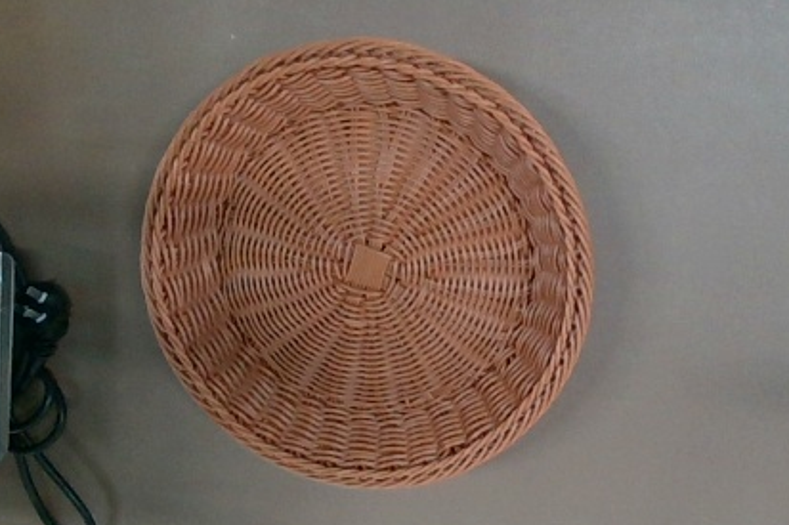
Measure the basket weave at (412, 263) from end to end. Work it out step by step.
Physical span ~ 28.8 cm
Edges: (142, 263), (591, 263)
Apparent span = 591 - 142 = 449 px
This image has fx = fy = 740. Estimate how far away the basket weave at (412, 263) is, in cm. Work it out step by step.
Distance = focal length * physical span / apparent span = 740 * 28.8 / 449 = 47.5 cm
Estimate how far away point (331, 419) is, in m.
0.540
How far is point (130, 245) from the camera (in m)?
0.541
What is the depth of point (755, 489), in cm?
54.3
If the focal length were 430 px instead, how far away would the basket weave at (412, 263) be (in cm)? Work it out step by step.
Distance = focal length * physical span / apparent span = 430 * 28.8 / 449 = 27.6 cm
